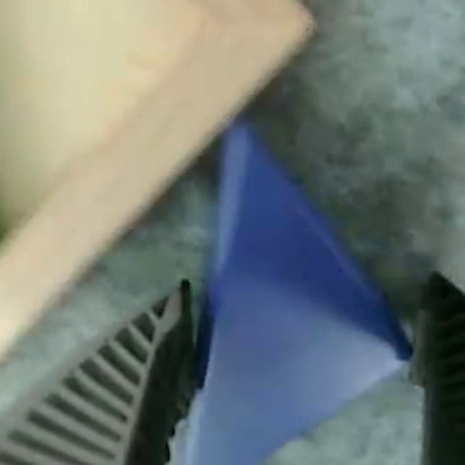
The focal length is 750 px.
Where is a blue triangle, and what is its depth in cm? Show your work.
Position in the image: (299, 334)
Edges: (206, 315), (405, 340)
Apparent size = sqrt((405 - 206)^2 + (340 - 315)^2) = 201 px
Physical size ≈ 3.2 cm
Depth = focal length * physical size / apparent size = 750 * 3.2 / 201 = 11.9 cm
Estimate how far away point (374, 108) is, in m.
0.10
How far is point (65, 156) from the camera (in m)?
0.11
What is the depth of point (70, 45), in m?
0.10
